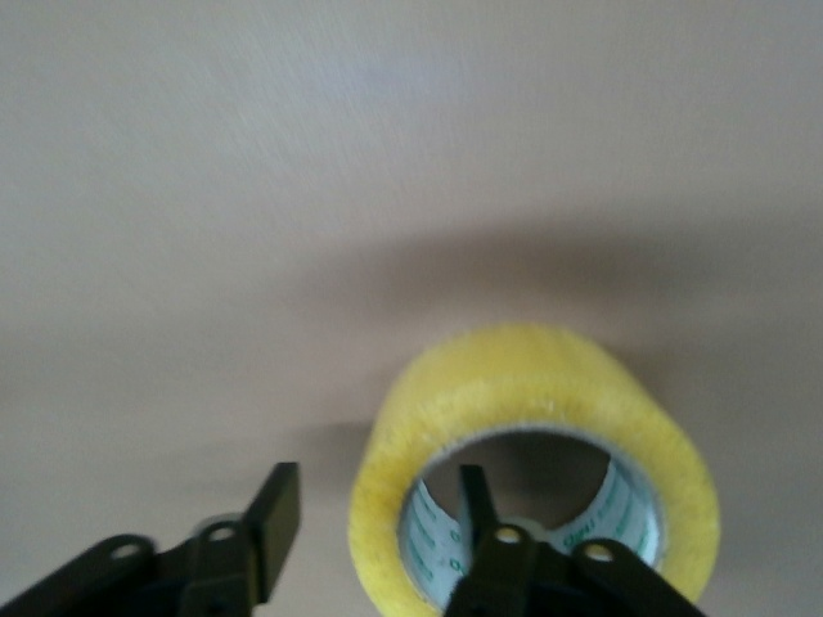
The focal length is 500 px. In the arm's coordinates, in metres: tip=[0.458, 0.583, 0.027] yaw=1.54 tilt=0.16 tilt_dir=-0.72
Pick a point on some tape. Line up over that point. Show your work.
Tape: pixel (498, 379)
Spot straight below the gripper: (381, 491)
Offset right in the image ≈ 0.036 m
Offset up in the image ≈ 0.046 m
Image right, in the arm's axes = (cos(yaw), sin(yaw)) = (cos(1.54), sin(1.54)) = (0.031, 1.000)
Image up, in the arm's axes = (-sin(yaw), cos(yaw)) = (-1.000, 0.031)
Move = offset right × image right + offset up × image up = 0.036 × (0.031, 1.000) + 0.046 × (-1.000, 0.031) = (-0.045, 0.037) m
Goal = tip + move = (0.458, 0.583) + (-0.045, 0.037) = (0.413, 0.620) m
Distance to move = √((-0.045)² + 0.037²) = 0.058 m
Already lined up (within 0.02 m)? 0.058 ≥ 0.02, so no
